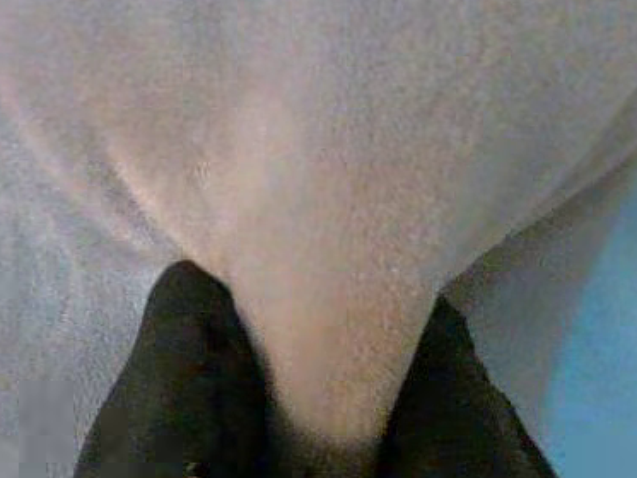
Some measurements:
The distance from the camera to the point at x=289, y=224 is 0.066m.
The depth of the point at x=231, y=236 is 0.071m.
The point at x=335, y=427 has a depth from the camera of 0.065m.
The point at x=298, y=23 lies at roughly 0.065m from the camera.
